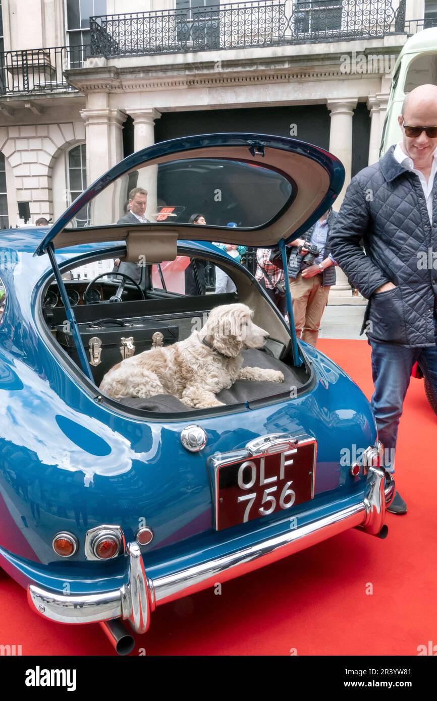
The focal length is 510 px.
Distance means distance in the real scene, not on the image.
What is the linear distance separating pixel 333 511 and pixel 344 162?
1320 cm

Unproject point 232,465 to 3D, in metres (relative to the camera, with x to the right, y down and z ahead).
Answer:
(0.06, 0.47, 2.09)

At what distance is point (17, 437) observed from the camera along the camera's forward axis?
201cm

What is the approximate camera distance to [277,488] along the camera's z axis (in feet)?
7.24

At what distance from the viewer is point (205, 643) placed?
2.14 m

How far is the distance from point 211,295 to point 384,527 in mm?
1856

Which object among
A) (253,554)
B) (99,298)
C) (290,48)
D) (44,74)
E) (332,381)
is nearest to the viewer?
(253,554)

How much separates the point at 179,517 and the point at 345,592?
3.53 feet

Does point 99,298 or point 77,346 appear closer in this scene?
point 77,346

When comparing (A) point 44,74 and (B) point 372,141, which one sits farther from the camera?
(A) point 44,74

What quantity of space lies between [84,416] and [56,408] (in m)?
0.13

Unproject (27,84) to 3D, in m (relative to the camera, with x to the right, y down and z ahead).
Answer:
(-6.61, -9.21, 17.69)

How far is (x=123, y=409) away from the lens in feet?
7.18

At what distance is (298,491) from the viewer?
2.28 m

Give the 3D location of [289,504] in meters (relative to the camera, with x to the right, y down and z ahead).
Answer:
(0.32, 0.68, 2.26)

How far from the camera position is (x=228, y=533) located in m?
2.12

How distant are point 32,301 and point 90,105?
1499cm

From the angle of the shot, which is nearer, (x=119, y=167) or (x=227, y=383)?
(x=119, y=167)

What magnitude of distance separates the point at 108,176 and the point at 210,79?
560 inches

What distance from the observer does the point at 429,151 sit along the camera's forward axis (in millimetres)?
2701

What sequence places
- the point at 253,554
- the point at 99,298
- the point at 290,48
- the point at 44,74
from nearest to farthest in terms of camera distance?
1. the point at 253,554
2. the point at 99,298
3. the point at 290,48
4. the point at 44,74

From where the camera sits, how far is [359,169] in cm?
1545

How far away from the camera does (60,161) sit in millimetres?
18266
